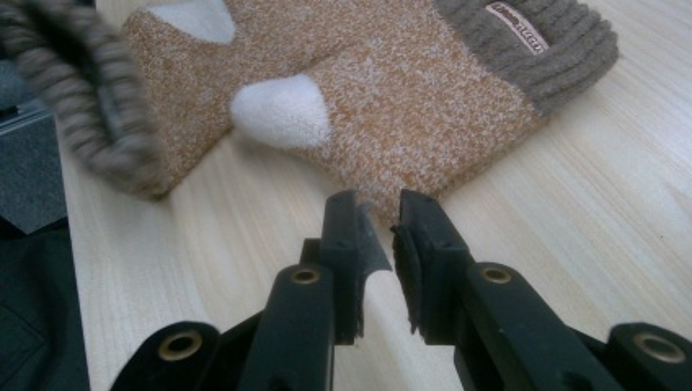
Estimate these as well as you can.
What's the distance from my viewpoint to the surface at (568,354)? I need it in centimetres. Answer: ~4.7 cm.
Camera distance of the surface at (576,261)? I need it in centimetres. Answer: ~15.0 cm.
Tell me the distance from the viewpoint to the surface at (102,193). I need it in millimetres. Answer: ~179 mm.
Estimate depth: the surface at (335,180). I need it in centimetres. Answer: ~15.6 cm.
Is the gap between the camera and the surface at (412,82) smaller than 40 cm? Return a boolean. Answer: True
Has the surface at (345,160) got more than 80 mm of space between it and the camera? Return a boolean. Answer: True
